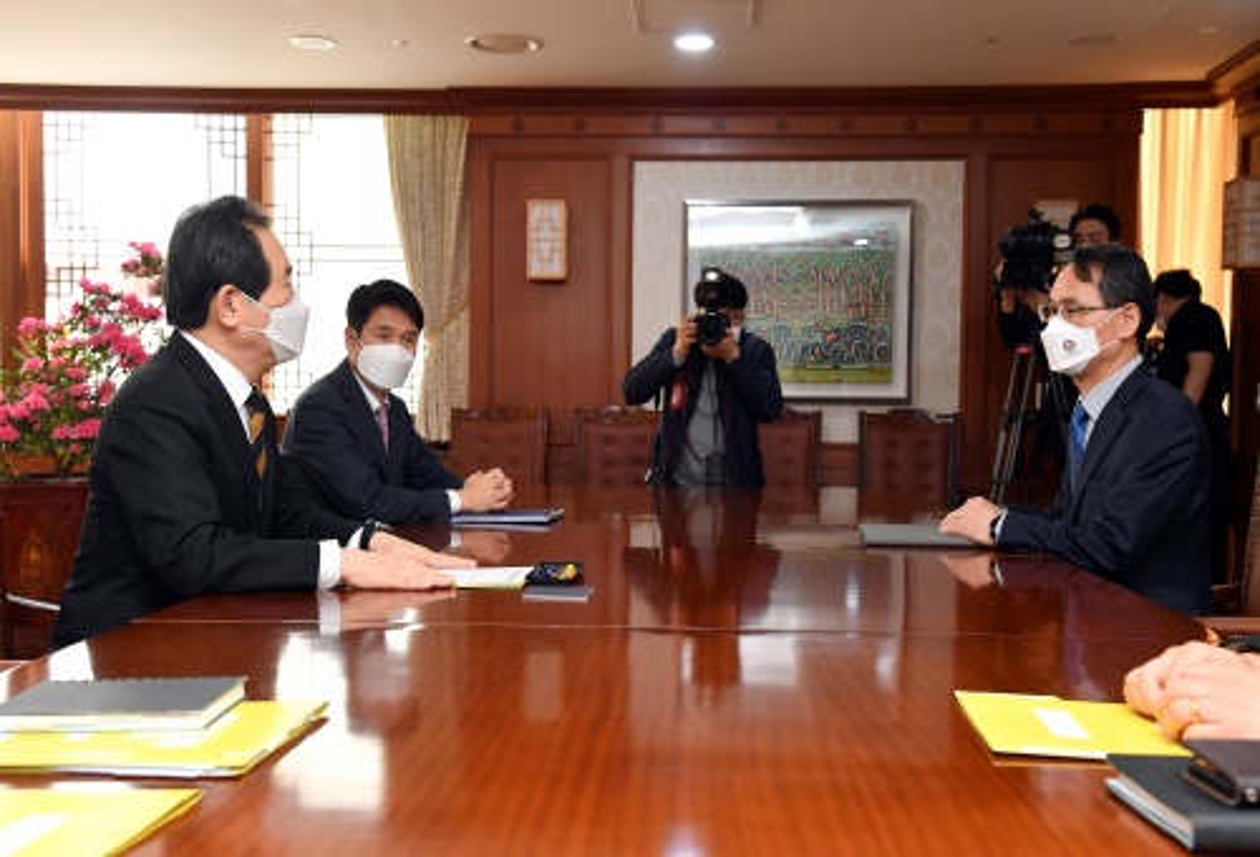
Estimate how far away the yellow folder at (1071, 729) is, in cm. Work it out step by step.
Edge pixels: (975, 731), (1181, 745)
Actual span ~ 21.3 cm
Span in pixels = sqrt((1181 - 975)**2 + (745 - 731)**2) = 206 px
Focal length ~ 1220 px
Depth = focal length * actual span / span in pixels = 1220 * 21.3 / 206 = 126.1 cm
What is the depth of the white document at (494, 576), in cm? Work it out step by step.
Edge pixels: (444, 571), (532, 569)
Actual span ~ 15.9 cm
Span in pixels = sqrt((532 - 444)**2 + (571 - 569)**2) = 88 px
Depth = focal length * actual span / span in pixels = 1220 * 15.9 / 88 = 220.4 cm
